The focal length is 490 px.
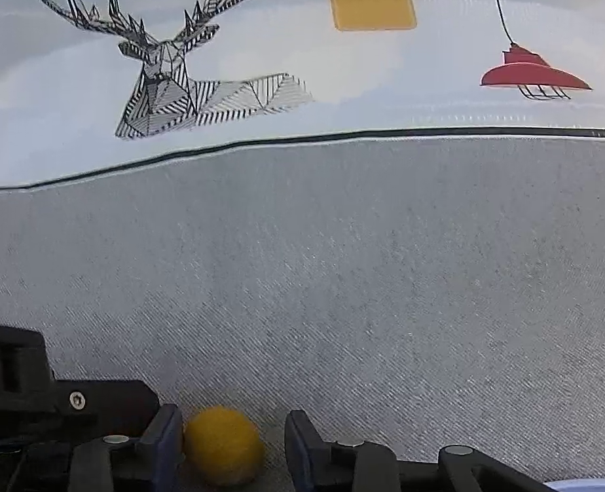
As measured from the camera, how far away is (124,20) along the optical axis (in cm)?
34.0

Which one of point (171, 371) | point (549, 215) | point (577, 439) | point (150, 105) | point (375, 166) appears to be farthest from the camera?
point (150, 105)

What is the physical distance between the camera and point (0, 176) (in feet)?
0.903

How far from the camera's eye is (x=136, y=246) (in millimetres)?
225

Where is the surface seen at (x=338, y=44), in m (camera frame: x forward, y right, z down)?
(0.319, 0.028, -0.139)

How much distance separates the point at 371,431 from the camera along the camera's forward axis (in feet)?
0.528

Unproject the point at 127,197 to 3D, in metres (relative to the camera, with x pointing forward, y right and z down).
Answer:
(0.248, -0.092, -0.027)

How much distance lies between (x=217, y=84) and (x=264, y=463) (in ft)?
0.801

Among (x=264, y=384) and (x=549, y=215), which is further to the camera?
(x=549, y=215)

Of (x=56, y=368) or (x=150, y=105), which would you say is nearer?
(x=56, y=368)

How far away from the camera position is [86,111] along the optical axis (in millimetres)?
315

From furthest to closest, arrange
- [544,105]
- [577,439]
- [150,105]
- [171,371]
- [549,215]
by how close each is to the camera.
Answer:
[150,105] → [544,105] → [549,215] → [171,371] → [577,439]

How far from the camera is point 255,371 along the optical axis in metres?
0.179

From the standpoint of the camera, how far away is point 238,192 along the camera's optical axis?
0.240 m

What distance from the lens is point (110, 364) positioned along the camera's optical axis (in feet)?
0.606

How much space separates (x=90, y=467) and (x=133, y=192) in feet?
0.638

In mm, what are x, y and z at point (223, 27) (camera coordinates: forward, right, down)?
(337, -53, -164)

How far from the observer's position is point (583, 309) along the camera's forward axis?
7.08 inches

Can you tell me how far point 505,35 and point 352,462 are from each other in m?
0.327

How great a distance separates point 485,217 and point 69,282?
0.647 ft

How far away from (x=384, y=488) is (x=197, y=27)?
1.141ft

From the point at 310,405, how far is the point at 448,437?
0.169 feet

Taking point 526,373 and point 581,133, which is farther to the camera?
point 581,133
